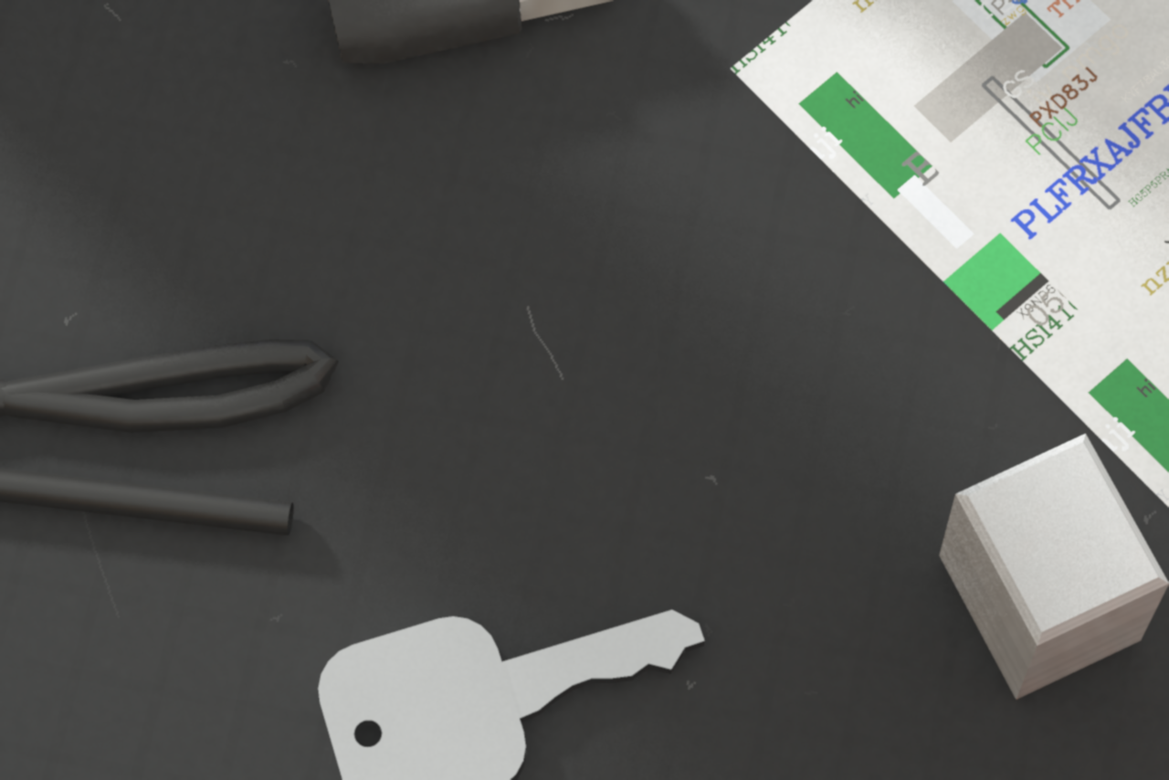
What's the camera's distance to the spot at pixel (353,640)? ~48.9 cm
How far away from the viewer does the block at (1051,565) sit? ~45.8 cm
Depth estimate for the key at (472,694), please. ~48.2 cm
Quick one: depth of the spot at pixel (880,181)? ~51.2 cm
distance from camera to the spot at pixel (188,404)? ~49.7 cm
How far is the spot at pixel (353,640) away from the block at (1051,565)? ~10.2 cm
